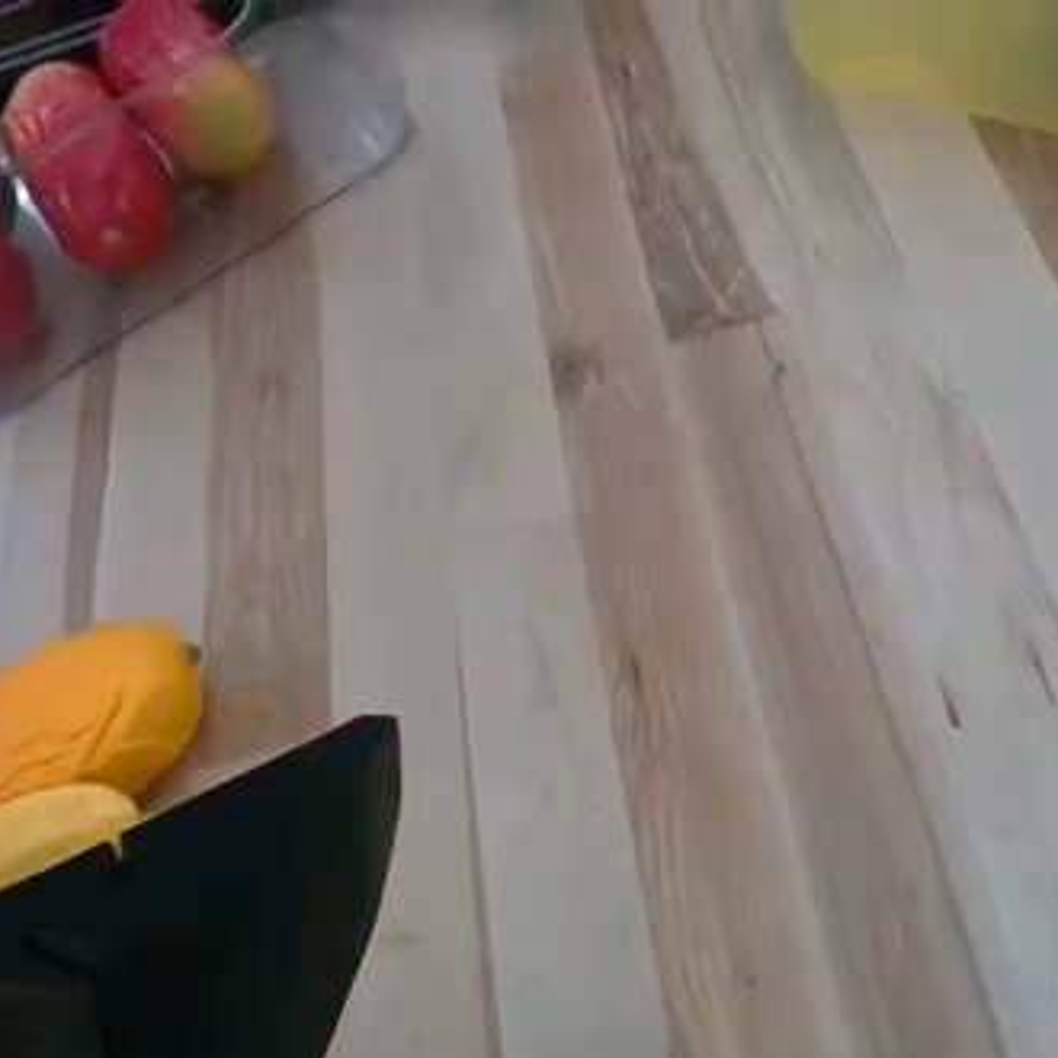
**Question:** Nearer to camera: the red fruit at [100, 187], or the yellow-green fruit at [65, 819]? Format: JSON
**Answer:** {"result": "yellow-green fruit"}

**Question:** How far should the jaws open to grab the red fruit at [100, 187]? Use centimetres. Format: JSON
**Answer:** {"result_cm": 5.1}

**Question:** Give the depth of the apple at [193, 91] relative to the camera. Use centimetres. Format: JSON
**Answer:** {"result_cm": 42.5}

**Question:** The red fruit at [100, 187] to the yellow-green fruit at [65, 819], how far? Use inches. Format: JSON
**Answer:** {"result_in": 10.5}

